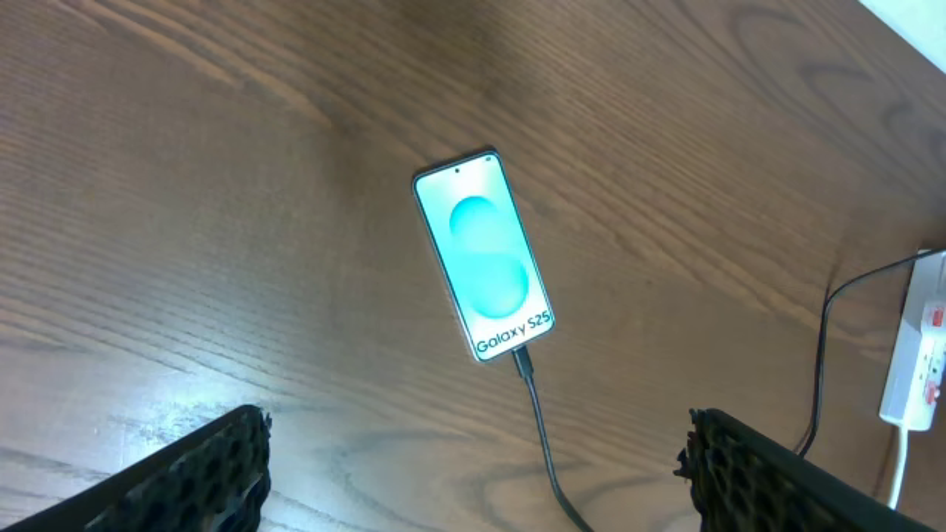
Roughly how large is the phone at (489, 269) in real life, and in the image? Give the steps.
Real size: about 14.6 cm
Edges: (452, 161), (516, 345)
Size in pixels = sqrt((516 - 452)^2 + (345 - 161)^2) = 195 px
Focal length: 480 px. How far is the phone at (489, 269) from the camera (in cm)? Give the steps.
Depth = focal length * real size / size in pixels = 480 * 14.6 / 195 = 35.9 cm
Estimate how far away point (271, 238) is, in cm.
31.1
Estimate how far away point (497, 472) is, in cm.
37.6
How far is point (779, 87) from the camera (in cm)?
46.9
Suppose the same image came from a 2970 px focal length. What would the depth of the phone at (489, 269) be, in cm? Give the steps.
Depth = focal length * real size / size in pixels = 2970 * 14.6 / 195 = 222.4 cm
